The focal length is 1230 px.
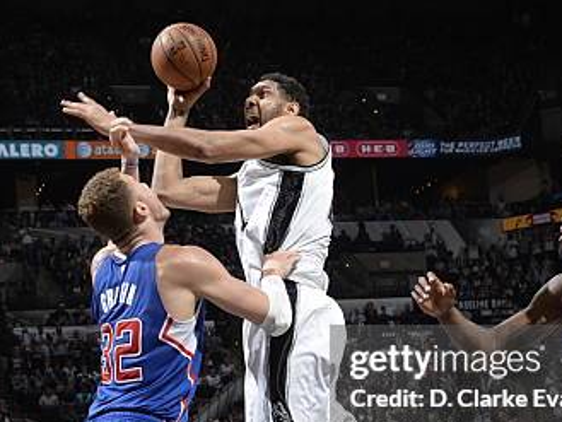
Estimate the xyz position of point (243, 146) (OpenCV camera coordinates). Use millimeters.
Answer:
(-158, -272, 5169)

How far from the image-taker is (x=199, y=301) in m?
4.50

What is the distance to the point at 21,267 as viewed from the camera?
27.5 m

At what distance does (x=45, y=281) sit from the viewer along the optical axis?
27019 millimetres

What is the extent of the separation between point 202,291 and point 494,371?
61.7 ft

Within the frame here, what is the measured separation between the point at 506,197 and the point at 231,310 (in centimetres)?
3240

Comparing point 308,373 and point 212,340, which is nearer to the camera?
point 308,373

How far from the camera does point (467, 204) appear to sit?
111 feet

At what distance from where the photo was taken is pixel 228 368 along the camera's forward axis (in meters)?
23.7

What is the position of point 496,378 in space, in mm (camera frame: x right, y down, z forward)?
(3954, 3078, 22602)

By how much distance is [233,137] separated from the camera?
5134 millimetres

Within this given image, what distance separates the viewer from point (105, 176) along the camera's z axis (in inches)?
175

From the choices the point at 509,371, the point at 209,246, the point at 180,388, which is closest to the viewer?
the point at 180,388

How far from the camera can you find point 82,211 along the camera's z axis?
14.5 ft

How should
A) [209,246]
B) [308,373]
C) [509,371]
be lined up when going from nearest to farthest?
[308,373], [509,371], [209,246]

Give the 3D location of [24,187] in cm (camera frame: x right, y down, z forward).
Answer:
(-679, -64, 3232)

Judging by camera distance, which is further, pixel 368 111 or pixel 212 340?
pixel 368 111

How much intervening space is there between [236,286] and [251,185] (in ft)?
4.46

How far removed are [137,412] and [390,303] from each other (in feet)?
80.0

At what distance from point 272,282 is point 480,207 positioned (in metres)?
29.3

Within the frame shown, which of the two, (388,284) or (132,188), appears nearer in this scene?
(132,188)

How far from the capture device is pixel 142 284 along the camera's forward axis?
4419 mm

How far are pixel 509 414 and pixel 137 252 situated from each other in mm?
18384
